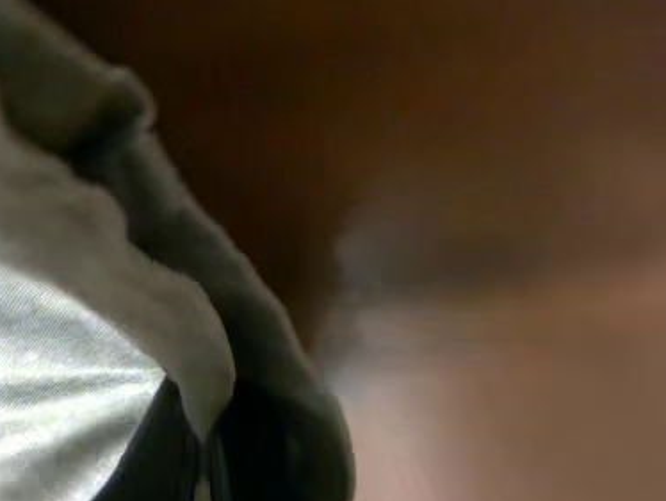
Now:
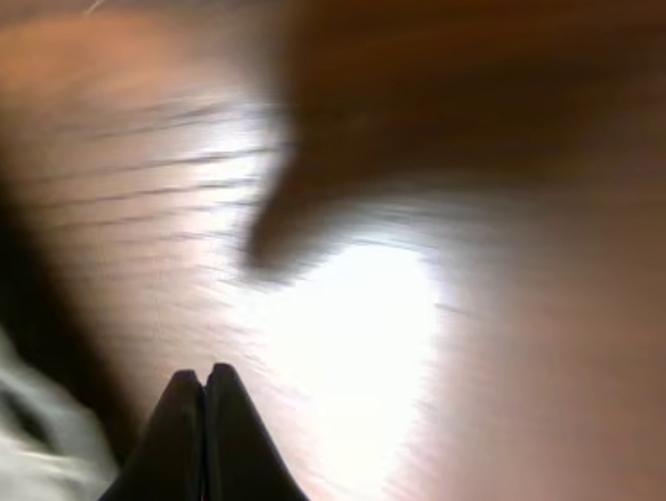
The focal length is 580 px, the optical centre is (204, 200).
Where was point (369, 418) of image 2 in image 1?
out of view
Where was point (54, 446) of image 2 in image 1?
out of view
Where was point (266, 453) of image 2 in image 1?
on the gripper
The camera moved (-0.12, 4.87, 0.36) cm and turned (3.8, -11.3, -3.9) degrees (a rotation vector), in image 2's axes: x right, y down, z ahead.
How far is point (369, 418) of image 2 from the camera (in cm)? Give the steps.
Match in image 1: out of view, so can't triangulate
Depth ≈ 11.6 cm
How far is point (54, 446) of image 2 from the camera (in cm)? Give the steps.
Match in image 1: out of view, so can't triangulate
Depth ≈ 15.0 cm
